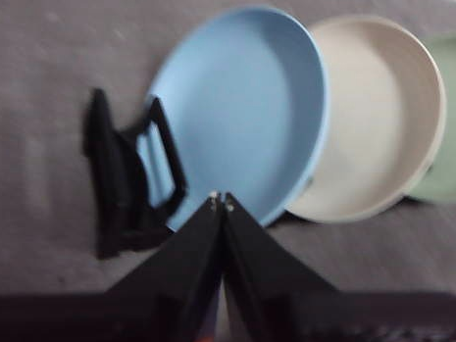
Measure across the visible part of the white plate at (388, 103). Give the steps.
Physical size ≈ 18.5 cm
Edge pixels: (359, 218), (384, 20)
Size in the image = √((384 - 359)² + (218 - 20)²) = 200 px
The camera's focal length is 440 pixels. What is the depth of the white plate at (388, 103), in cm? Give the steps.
Depth = focal length · physical size / size in the image = 440 · 18.5 / 200 = 40.7 cm
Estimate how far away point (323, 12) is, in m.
0.819
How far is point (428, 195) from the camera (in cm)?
48.2
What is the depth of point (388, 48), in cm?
42.2
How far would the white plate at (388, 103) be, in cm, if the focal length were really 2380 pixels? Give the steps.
Depth = focal length · physical size / size in the image = 2380 · 18.5 / 200 = 220.2 cm
